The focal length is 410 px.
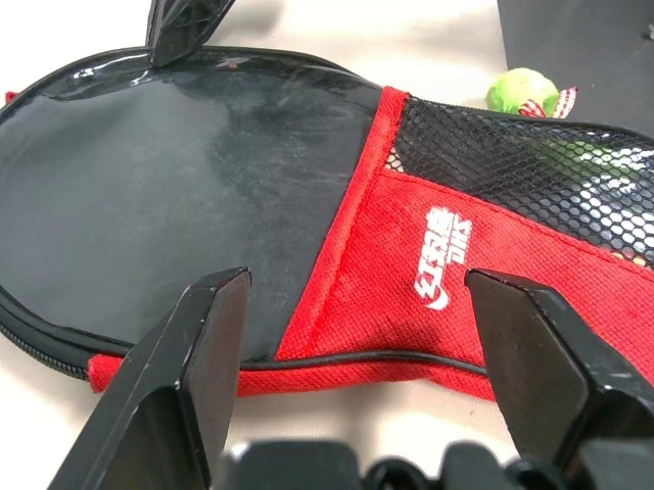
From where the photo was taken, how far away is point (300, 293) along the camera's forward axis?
129 millimetres

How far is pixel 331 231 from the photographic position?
0.142m

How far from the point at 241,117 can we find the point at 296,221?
6.4cm

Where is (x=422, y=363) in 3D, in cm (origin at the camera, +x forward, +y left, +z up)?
(11.8, -2.8, -3.4)

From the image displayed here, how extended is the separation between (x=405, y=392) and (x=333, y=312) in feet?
0.109

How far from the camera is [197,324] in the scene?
7.0cm

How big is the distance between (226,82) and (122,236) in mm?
94

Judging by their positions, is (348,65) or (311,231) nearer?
(311,231)

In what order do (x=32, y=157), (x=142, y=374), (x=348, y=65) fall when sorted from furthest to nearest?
(x=348, y=65) > (x=32, y=157) > (x=142, y=374)

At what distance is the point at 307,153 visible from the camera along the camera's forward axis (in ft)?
0.551

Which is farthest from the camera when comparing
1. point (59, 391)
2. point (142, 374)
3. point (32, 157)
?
point (32, 157)

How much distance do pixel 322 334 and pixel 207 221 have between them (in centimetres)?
6.2

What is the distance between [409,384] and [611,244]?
8.3 centimetres

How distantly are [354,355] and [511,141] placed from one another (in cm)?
10.4

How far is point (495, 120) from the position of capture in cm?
16.5

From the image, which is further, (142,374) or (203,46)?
(203,46)

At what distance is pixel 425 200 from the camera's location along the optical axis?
145 millimetres

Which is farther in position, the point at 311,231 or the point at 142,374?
the point at 311,231

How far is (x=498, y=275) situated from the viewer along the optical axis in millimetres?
95

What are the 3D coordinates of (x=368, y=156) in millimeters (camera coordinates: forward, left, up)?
(161, -17, 37)

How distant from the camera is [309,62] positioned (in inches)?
7.61

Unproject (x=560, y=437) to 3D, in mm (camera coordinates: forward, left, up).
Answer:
(66, -39, -32)

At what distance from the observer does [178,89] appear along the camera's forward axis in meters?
0.190
